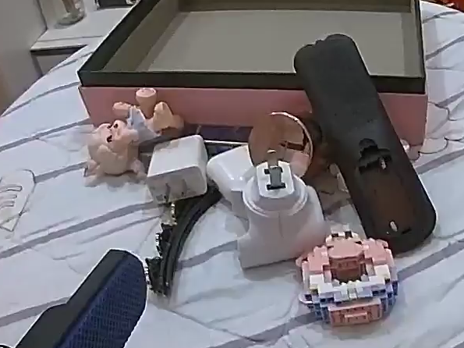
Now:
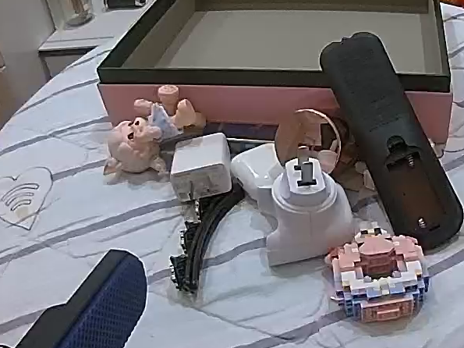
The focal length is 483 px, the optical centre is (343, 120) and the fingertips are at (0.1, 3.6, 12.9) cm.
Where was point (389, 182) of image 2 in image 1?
[361, 185]
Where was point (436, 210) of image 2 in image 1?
[408, 213]
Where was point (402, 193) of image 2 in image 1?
[374, 196]
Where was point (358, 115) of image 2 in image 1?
[331, 117]
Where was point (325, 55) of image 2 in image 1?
[299, 58]
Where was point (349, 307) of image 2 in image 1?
[318, 310]
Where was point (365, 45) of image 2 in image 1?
[339, 47]
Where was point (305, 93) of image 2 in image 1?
[279, 95]
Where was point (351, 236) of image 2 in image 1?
[322, 239]
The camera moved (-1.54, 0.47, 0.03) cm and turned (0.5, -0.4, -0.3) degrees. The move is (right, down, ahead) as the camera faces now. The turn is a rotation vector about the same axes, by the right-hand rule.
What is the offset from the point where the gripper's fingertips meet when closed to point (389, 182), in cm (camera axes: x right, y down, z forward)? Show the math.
In image 1: (361, 185)
Lens distortion: small
With the camera's turn undone = (361, 185) rotated by (-0.5, 0.4, 0.3) degrees = (364, 189)
Shift in x = 364 - 389 = -25 px
Pixels from centre = 364 - 343 = 21 px
Depth = (focal length * move right - pixels from centre * move ahead) / shift = (483 * (-1.54) - 21 * 0.03) / (-25) = (-743.82 - 0.63) / (-25) = -744.45 / (-25) = 29.8 cm
Right of the camera = (x - centre x) * depth / focal length = (389 - 343) * 29.8 / 483 = 2.8 cm
Down from the camera = (y - centre y) * depth / focal length = (182 - 120) * 29.8 / 483 = 3.8 cm
From the fingertips = (right, down, depth) - fingertips = (2.8, 3.8, 29.8) - (0.1, 3.6, 12.9) = (2.7, 0.2, 16.9) cm
Between the fingers? no
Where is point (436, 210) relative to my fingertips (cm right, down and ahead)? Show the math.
In image 1: (408, 213)
Lens distortion: small
With the camera's turn undone = (408, 213) rotated by (-0.5, 0.4, 0.3) degrees = (411, 218)
Shift in x = 411 - 436 = -25 px
Pixels from centre = 411 - 343 = 68 px
Depth = (focal length * move right - pixels from centre * move ahead) / shift = (483 * (-1.54) - 68 * 0.03) / (-25) = (-743.82 - 2.04) / (-25) = -745.86 / (-25) = 29.8 cm
Right of the camera ~ 5.9 cm
Down from the camera ~ 5.7 cm
From the fingertips = (right, down, depth) - fingertips = (5.9, 5.7, 29.8) - (0.1, 3.6, 12.9) = (5.8, 2.1, 16.9) cm
Between the fingers? no
